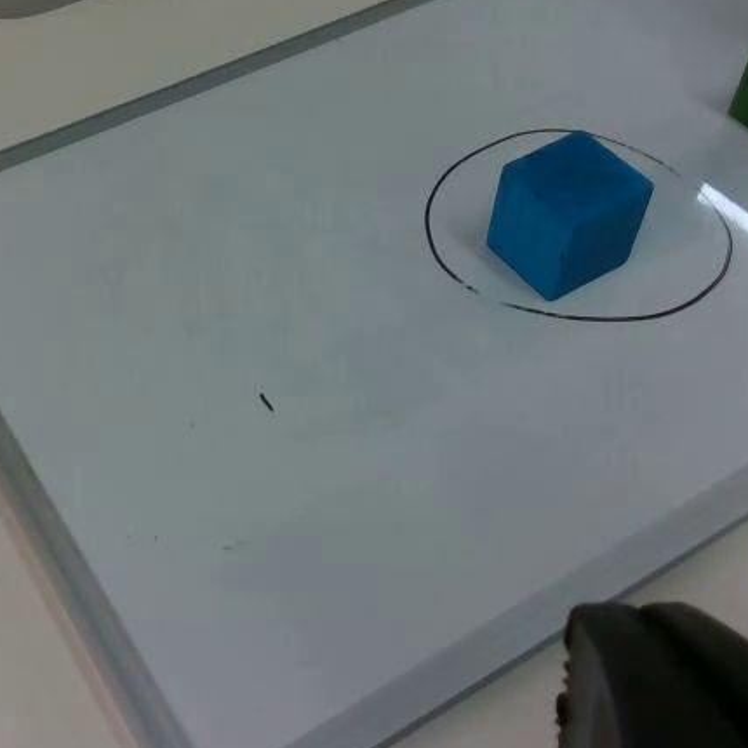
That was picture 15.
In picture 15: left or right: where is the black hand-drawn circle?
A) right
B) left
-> A)
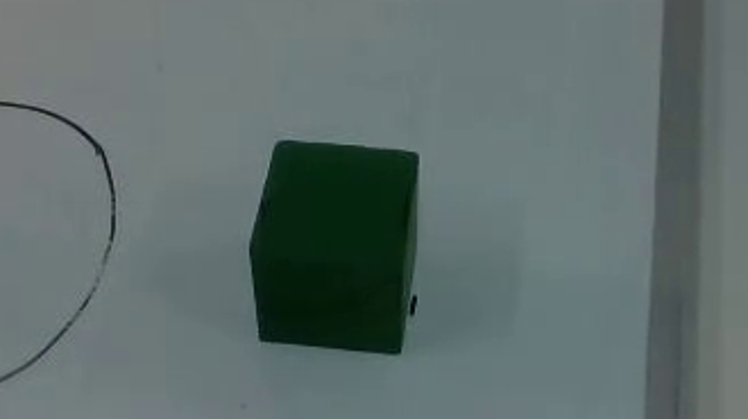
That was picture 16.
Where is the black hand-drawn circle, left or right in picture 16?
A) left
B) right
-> A)
